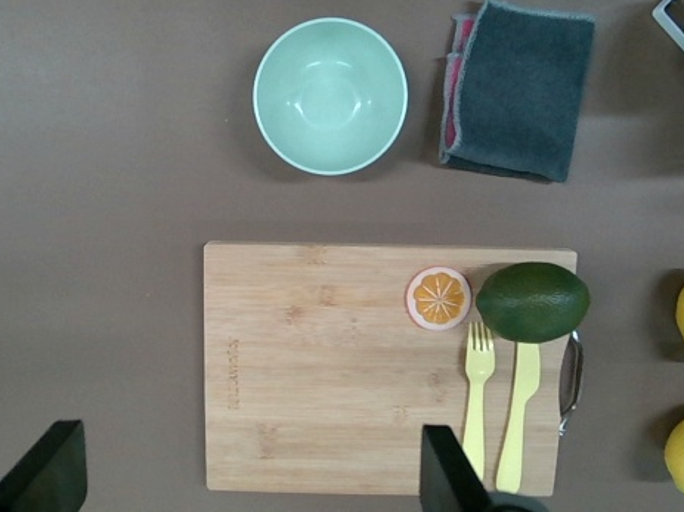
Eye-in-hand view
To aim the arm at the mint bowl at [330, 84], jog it 2 in to the right and 6 in up.
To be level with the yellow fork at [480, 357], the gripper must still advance 13 in.
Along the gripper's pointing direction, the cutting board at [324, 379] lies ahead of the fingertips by 14 in.
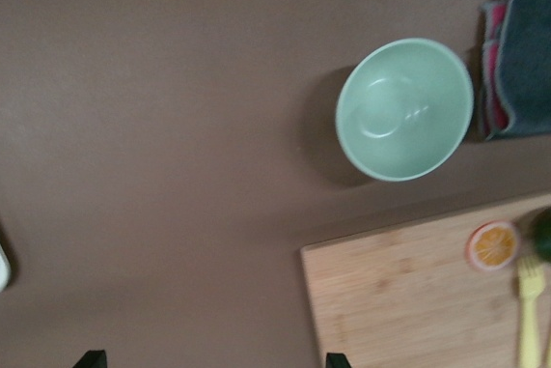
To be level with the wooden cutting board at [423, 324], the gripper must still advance 11 in.
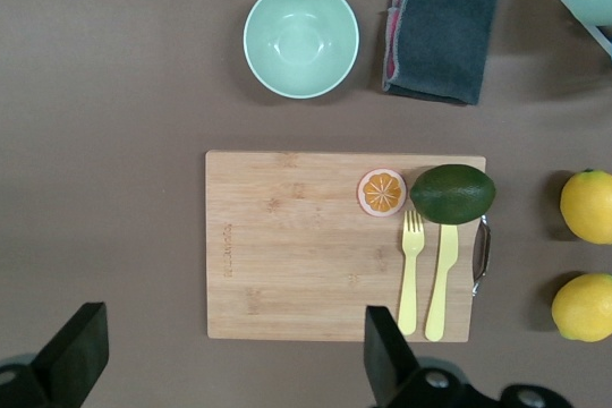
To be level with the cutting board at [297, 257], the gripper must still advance 14 in.
